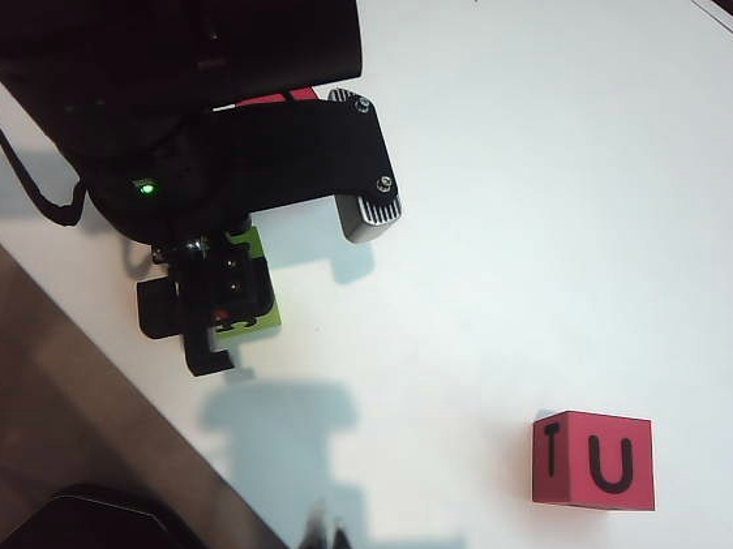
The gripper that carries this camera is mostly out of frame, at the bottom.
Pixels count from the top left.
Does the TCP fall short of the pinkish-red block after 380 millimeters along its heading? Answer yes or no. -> no
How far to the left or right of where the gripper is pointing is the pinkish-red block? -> right by 122 millimeters
